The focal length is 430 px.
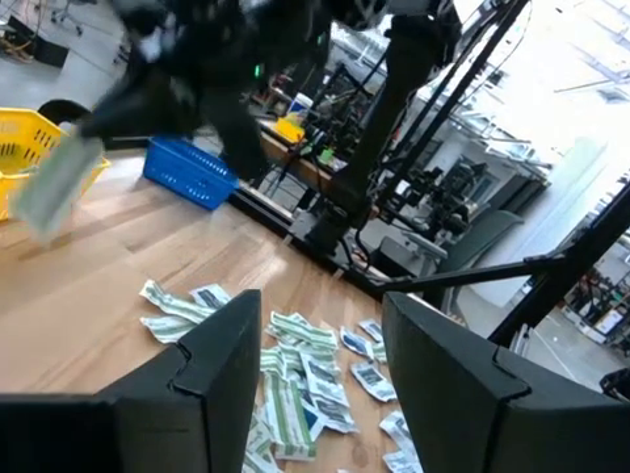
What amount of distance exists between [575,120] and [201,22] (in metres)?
4.57

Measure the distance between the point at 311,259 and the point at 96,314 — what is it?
0.45 m

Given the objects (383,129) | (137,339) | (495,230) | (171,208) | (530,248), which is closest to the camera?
(137,339)

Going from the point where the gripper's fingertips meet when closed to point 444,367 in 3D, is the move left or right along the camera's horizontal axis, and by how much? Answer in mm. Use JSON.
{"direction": "right", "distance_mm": 20}

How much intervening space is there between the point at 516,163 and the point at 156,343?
434.9 centimetres

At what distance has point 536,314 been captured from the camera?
74.2cm

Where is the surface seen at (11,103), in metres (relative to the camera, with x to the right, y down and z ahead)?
(-1.855, -0.815, 2.451)

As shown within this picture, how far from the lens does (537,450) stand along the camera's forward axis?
5.3cm

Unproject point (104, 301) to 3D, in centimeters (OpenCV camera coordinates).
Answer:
(-18.0, 5.5, 34.9)

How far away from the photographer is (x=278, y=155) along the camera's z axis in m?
1.67

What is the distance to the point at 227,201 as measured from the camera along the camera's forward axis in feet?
2.49

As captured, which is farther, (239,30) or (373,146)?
(373,146)

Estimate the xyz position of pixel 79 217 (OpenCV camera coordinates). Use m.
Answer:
(-0.252, -0.020, 0.435)

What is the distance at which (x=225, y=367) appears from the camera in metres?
0.07

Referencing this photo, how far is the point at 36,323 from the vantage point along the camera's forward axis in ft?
0.94

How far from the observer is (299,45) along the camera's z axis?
33.0cm

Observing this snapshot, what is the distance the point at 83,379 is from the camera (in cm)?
27.4

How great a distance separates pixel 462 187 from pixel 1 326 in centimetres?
331.2

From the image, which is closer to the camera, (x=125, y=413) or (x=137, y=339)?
(x=125, y=413)

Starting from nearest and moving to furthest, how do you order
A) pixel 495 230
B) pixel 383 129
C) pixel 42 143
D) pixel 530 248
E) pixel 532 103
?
1. pixel 42 143
2. pixel 383 129
3. pixel 495 230
4. pixel 530 248
5. pixel 532 103

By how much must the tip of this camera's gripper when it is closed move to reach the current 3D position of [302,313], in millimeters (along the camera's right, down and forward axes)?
(-19, 79, 442)

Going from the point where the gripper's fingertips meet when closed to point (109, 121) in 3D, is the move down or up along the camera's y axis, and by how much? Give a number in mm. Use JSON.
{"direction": "up", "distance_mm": 103}

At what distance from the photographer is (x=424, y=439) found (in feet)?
0.27

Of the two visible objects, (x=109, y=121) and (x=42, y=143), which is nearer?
(x=109, y=121)

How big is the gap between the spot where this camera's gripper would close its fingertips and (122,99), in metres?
0.26

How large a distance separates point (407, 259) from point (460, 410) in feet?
7.63

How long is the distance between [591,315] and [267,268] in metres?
4.48
